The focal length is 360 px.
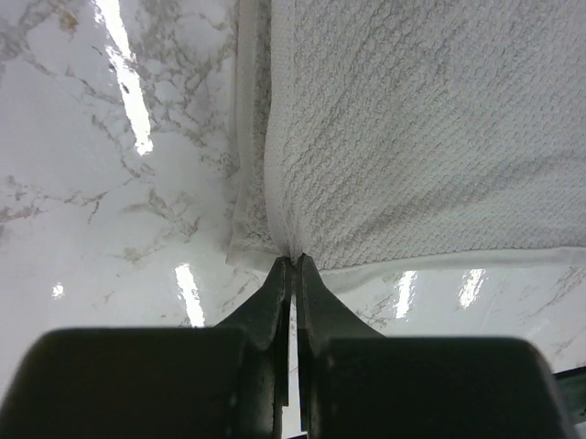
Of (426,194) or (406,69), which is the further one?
(426,194)

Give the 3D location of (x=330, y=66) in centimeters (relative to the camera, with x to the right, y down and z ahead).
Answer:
(1.2, -5.5, 12.7)

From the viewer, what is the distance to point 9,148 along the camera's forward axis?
0.398 ft

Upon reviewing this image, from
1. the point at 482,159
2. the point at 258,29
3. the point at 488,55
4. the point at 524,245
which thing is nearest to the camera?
the point at 258,29

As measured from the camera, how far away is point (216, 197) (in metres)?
0.149

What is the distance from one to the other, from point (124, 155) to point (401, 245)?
129 mm

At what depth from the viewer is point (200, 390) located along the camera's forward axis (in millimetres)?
31

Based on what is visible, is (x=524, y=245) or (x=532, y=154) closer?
(x=532, y=154)

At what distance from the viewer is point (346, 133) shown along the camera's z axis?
14.1 centimetres

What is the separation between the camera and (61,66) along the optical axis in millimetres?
111

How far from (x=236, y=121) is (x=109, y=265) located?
3.38 inches

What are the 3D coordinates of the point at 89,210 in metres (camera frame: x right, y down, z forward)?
(-0.082, -0.004, 0.140)

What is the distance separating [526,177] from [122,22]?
183mm

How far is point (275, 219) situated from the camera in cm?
15.4

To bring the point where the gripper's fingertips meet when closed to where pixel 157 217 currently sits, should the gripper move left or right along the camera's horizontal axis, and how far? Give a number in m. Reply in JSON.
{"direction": "left", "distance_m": 0.057}

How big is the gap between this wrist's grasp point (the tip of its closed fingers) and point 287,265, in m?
0.017

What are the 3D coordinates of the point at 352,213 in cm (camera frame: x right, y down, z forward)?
(2.4, -0.3, 16.0)

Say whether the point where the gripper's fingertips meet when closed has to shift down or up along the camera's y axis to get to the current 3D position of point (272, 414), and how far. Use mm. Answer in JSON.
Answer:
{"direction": "down", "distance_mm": 16}

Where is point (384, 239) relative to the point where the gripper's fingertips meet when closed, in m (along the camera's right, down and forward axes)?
(0.043, -0.010, 0.023)

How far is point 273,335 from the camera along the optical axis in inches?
2.88

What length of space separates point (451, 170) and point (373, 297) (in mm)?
86

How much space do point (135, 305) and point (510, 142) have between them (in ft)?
0.627

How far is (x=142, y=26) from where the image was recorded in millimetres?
110

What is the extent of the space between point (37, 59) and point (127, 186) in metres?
0.048

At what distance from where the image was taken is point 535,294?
0.808ft

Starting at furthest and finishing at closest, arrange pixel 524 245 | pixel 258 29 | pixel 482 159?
1. pixel 524 245
2. pixel 482 159
3. pixel 258 29

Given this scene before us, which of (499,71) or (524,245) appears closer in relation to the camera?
(499,71)
